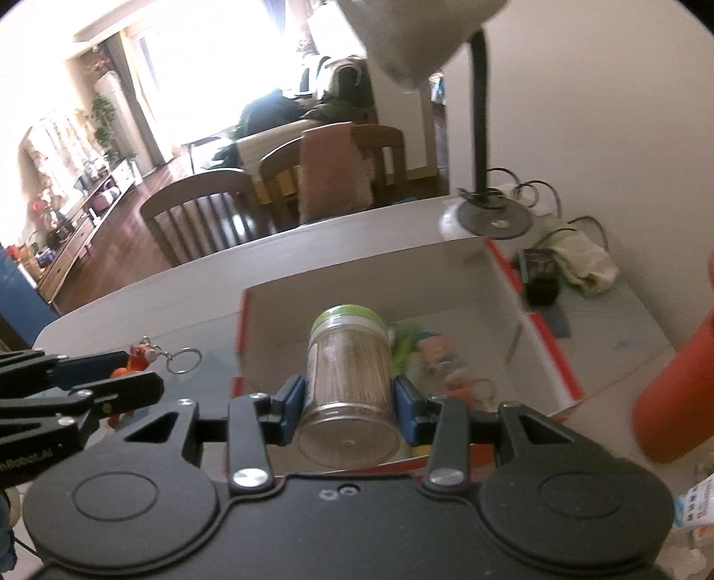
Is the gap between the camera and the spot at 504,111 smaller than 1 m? Yep.
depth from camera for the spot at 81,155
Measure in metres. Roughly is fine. Maybe 2.59 m.
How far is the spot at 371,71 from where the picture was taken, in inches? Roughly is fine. The depth is 60 in.
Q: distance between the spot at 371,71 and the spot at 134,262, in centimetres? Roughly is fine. The distance is about 223 cm.
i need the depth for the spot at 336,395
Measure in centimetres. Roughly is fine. It's about 11 cm away.
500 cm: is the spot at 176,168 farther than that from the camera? Nope.
